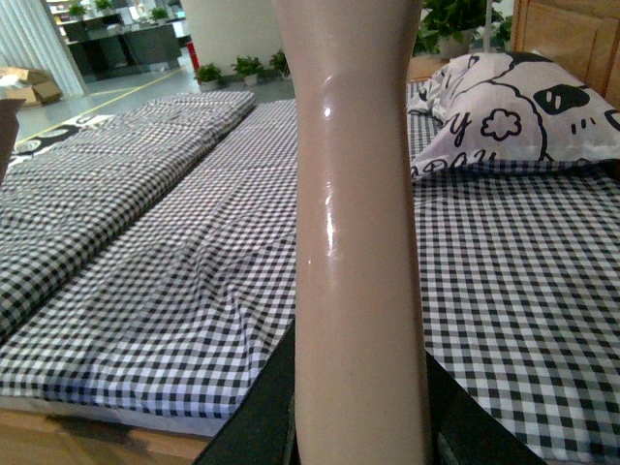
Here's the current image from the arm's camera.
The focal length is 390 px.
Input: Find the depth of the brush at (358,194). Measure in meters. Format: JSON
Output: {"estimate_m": 0.076}
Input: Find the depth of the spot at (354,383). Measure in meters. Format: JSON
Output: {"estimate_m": 0.066}
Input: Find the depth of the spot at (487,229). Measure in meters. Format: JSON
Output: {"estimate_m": 0.679}
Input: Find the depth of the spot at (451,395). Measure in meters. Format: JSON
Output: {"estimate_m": 0.075}
